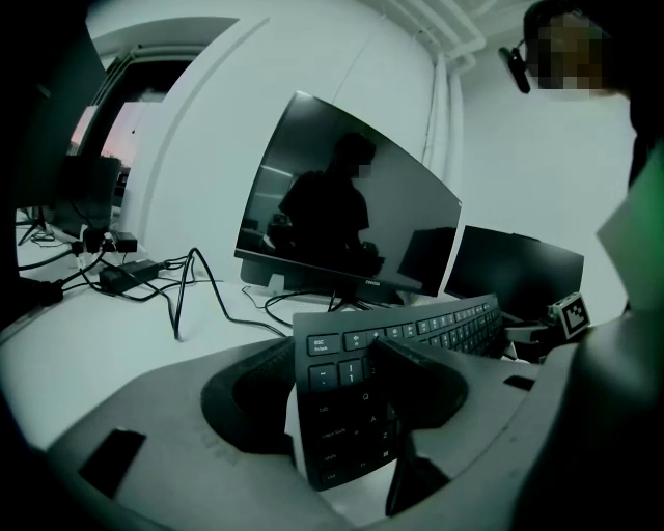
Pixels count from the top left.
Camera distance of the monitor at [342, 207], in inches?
About 12.1 in
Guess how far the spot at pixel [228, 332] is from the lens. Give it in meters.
About 0.203 m
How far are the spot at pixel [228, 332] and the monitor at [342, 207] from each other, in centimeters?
About 30.3 cm
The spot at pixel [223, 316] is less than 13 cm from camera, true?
No
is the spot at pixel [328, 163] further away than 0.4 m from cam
No
